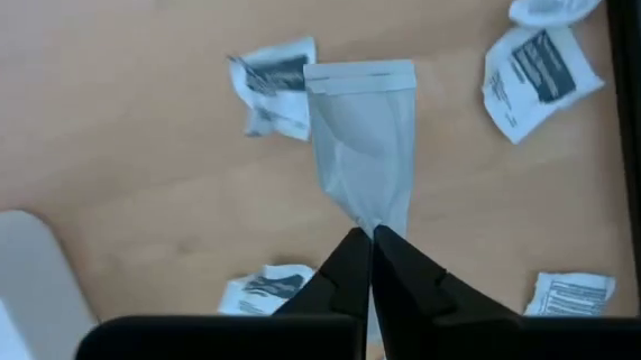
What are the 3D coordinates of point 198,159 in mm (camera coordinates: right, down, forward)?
(-73, -12, 219)

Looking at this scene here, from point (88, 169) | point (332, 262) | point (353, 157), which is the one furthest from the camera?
point (88, 169)

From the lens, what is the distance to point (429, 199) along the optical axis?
0.704 feet

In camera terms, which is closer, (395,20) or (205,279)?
(395,20)

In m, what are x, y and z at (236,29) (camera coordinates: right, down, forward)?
(-0.046, -0.082, 0.199)

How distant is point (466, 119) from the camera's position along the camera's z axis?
201mm

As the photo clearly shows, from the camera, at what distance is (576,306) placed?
0.222m

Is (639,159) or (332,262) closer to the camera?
(332,262)

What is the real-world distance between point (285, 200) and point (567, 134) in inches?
6.56

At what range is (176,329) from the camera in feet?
0.116

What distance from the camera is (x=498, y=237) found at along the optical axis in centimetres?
21.8

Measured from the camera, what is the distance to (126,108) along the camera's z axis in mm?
215

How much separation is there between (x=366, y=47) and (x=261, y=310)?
175mm

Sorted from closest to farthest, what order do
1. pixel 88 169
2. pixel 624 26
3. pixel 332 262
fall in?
pixel 332 262, pixel 624 26, pixel 88 169

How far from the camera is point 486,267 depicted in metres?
0.224

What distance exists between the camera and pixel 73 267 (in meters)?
0.246

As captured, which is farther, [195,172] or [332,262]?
[195,172]

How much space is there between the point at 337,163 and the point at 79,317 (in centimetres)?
22.6

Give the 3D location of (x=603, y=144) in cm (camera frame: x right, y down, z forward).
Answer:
(16.1, -2.0, 20.0)

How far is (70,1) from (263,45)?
11.3cm

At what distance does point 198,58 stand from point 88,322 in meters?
0.190

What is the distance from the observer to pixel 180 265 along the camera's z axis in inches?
9.39

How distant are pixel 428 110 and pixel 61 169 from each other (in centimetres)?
22.6
